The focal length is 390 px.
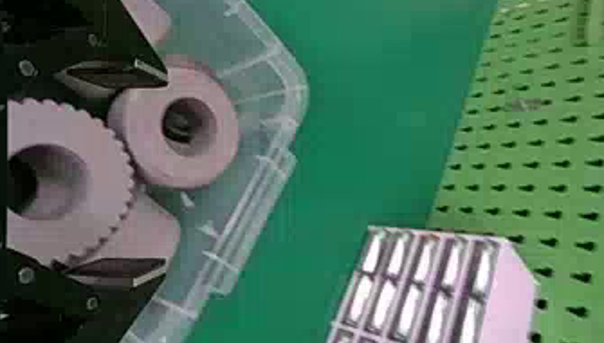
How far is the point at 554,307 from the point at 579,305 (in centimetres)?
3.1

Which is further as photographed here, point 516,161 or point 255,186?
point 516,161

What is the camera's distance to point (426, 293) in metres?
0.494

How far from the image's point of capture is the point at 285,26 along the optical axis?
1.760ft

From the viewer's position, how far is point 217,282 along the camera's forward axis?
305 mm

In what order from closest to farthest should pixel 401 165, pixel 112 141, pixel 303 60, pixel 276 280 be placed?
pixel 112 141 < pixel 276 280 < pixel 303 60 < pixel 401 165

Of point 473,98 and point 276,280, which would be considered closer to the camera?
point 276,280

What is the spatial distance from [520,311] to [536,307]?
2.44 inches

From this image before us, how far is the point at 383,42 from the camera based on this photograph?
67.1 centimetres

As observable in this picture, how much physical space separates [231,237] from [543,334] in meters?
0.470

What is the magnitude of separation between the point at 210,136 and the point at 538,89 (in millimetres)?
700

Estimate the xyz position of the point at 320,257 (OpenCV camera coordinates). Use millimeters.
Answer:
(27, 124, 563)

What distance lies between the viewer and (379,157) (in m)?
0.658

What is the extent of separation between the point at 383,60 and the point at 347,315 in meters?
0.423

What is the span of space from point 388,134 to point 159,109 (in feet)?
1.470

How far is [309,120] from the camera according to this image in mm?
558

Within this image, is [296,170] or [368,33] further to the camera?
[368,33]

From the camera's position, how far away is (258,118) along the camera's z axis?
38.5 centimetres

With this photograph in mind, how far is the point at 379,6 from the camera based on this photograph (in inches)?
26.30

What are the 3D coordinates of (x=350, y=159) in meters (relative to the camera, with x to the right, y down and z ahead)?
(0.078, -0.019, 0.611)

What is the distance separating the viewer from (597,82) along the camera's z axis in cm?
67.1

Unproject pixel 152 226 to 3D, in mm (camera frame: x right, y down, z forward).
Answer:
(-117, 43, 317)

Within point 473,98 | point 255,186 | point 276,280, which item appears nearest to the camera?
point 255,186
